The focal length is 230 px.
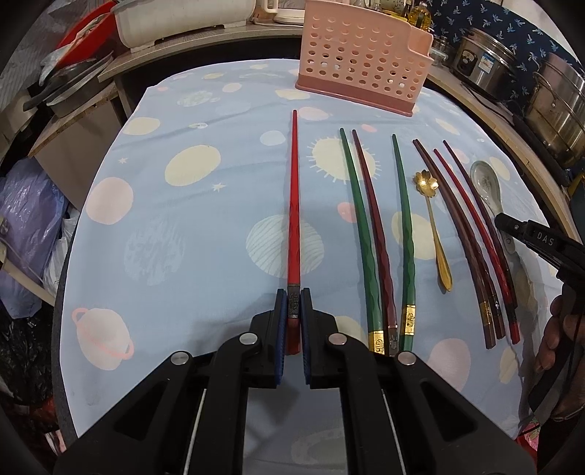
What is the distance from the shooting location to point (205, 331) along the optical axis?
0.370ft

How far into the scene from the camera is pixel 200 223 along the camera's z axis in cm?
14.9

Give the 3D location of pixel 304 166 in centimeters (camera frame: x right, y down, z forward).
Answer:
(1.0, -6.1, 18.6)

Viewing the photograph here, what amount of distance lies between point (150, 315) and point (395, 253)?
0.170m

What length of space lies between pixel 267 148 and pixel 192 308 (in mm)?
149

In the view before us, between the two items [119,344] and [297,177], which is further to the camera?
[297,177]

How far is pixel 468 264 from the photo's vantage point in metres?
0.150

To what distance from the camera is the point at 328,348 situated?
0.227 ft

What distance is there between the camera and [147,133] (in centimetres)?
19.9

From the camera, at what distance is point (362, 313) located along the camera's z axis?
126 millimetres

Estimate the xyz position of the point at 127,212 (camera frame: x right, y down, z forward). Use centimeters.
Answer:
(-13.4, -2.0, 14.6)

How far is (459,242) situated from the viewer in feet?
0.526

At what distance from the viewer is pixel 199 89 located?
268 millimetres

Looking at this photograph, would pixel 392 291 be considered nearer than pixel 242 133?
Yes

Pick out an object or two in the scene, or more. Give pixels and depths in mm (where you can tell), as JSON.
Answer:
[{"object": "gold flower spoon", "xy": [433, 226], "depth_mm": 166}, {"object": "white bin", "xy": [183, 18]}, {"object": "light blue planet-print cloth", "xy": [183, 219], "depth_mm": 149}, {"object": "pink perforated utensil holder", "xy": [360, 62], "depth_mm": 225}, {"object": "red chopstick", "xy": [293, 204], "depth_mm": 162}]

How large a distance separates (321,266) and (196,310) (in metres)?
0.081

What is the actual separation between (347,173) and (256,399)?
0.597 ft
